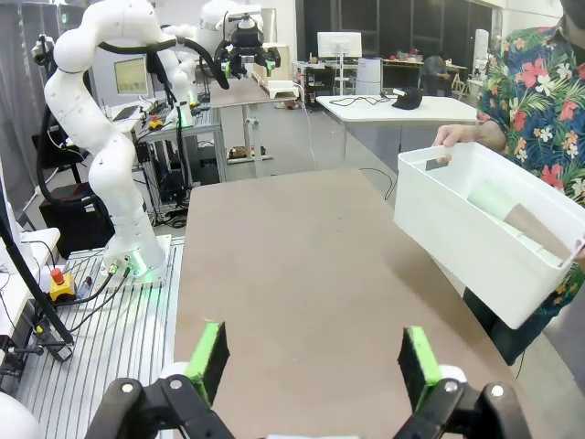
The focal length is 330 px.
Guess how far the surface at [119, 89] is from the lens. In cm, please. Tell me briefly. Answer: The estimated depth of the surface at [119, 89] from the camera is 265.2 centimeters.
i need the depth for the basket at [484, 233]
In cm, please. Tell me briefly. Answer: The basket at [484, 233] sits 45.5 centimeters from the camera.
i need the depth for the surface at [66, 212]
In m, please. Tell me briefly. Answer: Along the camera's viewing axis, the surface at [66, 212] is 1.877 meters out.
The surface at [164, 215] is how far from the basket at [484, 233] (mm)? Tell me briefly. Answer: Straight-line distance, the basket at [484, 233] to the surface at [164, 215]: 2318 millimeters.
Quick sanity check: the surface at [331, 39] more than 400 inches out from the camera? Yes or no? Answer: no
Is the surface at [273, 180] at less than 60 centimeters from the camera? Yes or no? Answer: no
